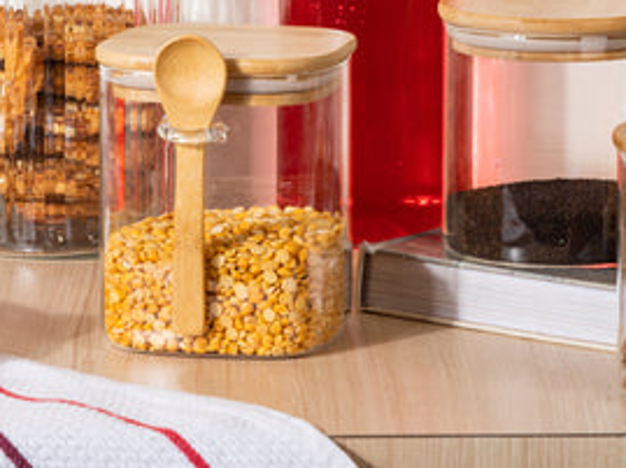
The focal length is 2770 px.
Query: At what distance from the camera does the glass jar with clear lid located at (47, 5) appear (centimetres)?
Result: 130 cm
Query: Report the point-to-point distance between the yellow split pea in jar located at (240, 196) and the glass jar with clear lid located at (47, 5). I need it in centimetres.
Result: 18 cm
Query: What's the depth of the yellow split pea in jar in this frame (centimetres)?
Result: 117 cm
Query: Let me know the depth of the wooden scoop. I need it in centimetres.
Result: 114 cm
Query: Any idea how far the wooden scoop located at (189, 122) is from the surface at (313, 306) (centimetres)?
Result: 9 cm
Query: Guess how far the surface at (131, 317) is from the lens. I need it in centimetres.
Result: 116 cm
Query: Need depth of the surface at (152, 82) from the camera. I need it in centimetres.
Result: 116 cm
